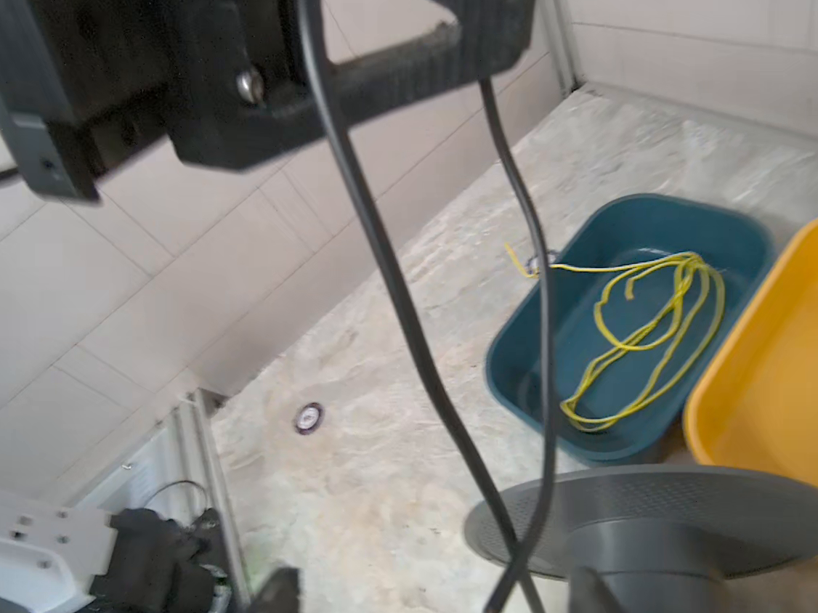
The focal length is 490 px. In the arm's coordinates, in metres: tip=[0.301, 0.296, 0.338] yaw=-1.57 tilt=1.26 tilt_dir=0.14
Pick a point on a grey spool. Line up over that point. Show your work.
Grey spool: pixel (673, 530)
Where the gripper would land: below the image
Gap right in the image ≈ 0.055 m
Gap up in the image ≈ 0.066 m
Image right, in the arm's axes = (cos(yaw), sin(yaw)) = (cos(-1.57), sin(-1.57)) = (0.001, -1.000)
Image up, in the arm's axes = (-sin(yaw), cos(yaw)) = (1.000, 0.001)
Move = gap right * image right + gap up * image up = 0.055 * (0.001, -1.000) + 0.066 * (1.000, 0.001) = (0.066, -0.055) m
Goal = tip + move = (0.301, 0.296) + (0.066, -0.055) = (0.367, 0.241) m
Distance to move = sqrt(0.066^2 + (-0.055)^2) = 0.086 m
Lined up already (within 0.02 m)? 0.086 >= 0.02, so no
